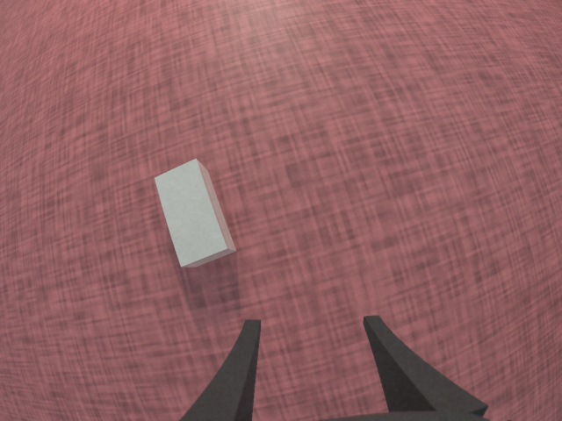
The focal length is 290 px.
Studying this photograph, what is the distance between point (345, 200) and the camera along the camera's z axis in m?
0.196

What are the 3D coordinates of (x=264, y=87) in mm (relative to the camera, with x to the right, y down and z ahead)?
(-13, -98, 217)

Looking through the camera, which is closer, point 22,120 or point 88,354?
point 88,354

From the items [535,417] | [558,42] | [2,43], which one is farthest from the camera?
[2,43]

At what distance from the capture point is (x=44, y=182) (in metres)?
0.218

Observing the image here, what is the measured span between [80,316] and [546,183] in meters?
0.422

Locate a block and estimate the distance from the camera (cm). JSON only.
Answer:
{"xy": [193, 215], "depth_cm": 17.4}

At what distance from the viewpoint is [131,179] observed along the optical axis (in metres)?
0.210

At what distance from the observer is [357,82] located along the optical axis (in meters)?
0.213

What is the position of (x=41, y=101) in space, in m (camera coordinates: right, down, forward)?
(-0.275, -0.126, 0.240)

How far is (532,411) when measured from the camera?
147 millimetres

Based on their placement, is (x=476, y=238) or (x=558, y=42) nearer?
(x=476, y=238)

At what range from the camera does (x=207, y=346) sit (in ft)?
0.599

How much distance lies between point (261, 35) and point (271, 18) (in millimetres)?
25

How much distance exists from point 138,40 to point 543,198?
16.45 inches

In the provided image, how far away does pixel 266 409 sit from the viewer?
0.171 meters

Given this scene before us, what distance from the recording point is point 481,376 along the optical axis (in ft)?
0.533
